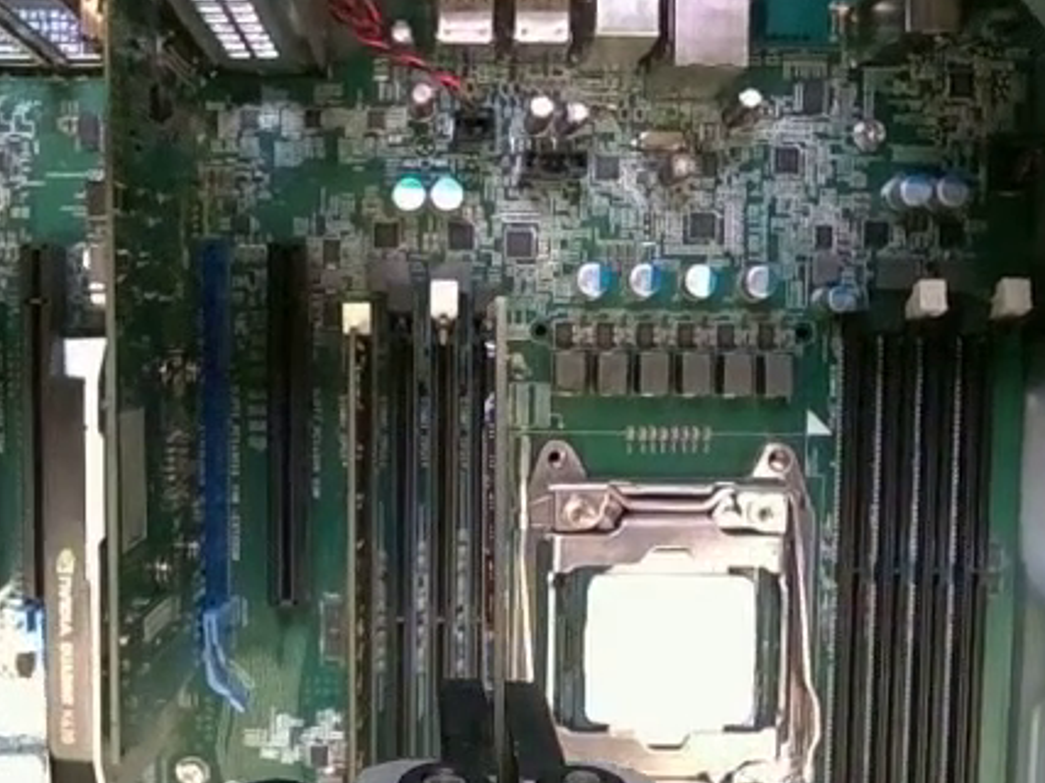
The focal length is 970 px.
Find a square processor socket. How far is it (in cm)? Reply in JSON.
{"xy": [669, 617], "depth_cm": 24.0}
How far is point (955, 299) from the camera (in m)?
0.226
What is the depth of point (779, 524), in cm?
23.9
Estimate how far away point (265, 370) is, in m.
0.244
